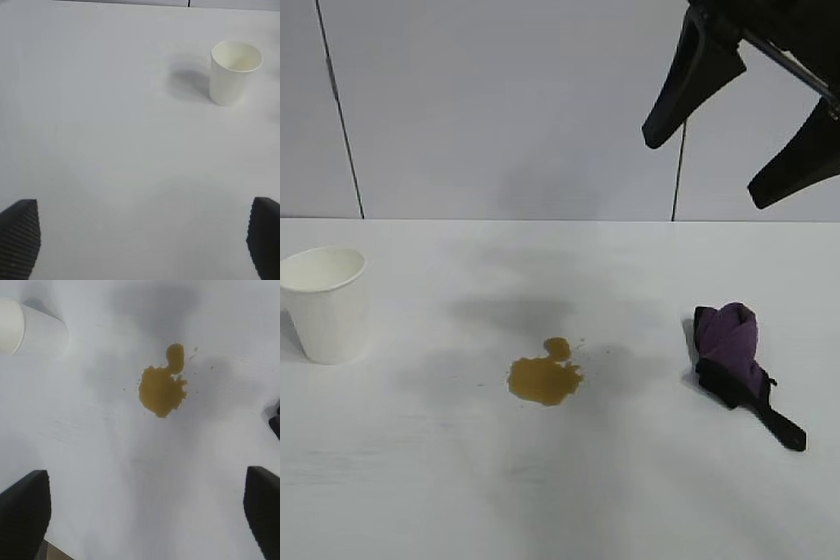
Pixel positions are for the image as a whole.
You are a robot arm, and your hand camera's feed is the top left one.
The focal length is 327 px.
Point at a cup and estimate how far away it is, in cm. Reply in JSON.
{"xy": [235, 72], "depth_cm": 44.9}
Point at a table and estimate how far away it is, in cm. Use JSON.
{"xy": [67, 127], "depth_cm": 47.4}
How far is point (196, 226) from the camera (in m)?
0.385
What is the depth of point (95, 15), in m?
0.656
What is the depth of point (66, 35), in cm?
61.3
